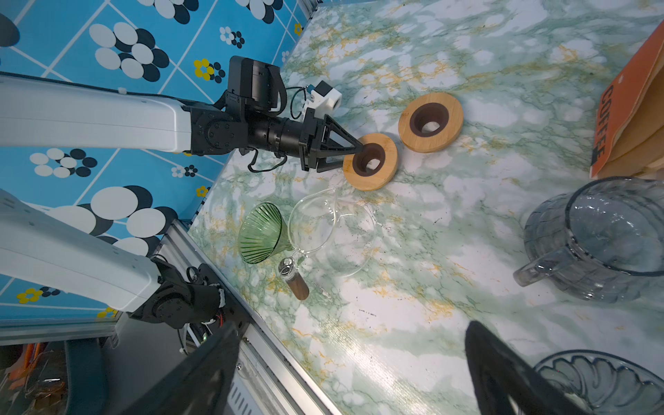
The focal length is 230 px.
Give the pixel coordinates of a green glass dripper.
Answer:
[260,234]

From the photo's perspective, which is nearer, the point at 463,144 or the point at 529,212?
the point at 529,212

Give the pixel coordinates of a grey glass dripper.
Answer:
(603, 384)

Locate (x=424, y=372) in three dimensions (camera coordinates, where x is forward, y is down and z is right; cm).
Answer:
(28.8, 20.0, 9.0)

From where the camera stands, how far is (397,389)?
0.29 meters

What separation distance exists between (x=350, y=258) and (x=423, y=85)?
1.061ft

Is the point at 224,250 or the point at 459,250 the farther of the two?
the point at 224,250

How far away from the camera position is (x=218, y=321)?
17.56 inches

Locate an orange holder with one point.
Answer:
(629,119)

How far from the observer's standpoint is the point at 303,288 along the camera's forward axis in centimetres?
34.0

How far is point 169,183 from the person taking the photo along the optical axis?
0.61m

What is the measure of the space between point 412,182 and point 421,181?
1.4 cm

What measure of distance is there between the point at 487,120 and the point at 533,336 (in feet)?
0.91

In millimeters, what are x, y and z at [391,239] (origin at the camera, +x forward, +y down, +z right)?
(361, 56, 63)

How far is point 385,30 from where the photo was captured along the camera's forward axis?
0.53m

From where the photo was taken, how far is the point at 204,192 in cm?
68.9

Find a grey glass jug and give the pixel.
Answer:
(603, 237)

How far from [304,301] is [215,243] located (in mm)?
289

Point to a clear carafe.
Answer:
(334, 237)

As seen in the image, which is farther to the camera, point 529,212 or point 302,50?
point 302,50

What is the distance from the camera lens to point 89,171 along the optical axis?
496mm

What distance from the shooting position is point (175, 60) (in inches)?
21.21
